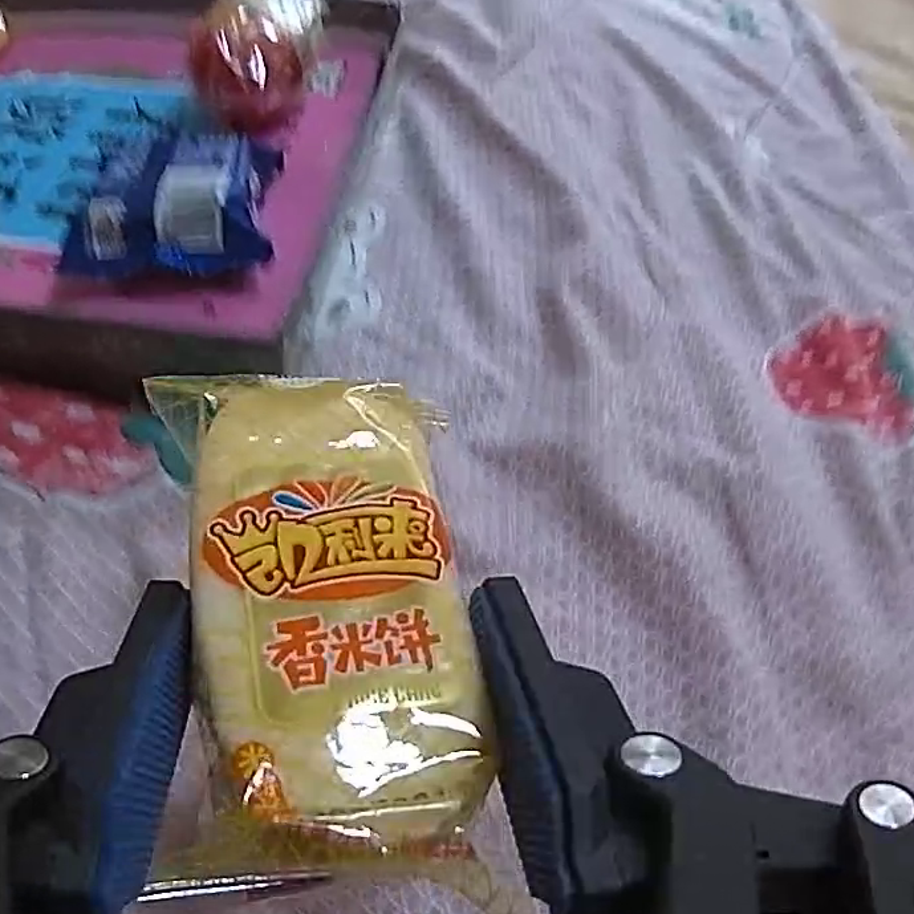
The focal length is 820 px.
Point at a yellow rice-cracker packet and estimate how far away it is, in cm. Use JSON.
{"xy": [346, 606], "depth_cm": 10.7}
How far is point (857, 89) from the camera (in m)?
0.377
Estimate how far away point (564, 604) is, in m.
0.188
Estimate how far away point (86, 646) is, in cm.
17.9
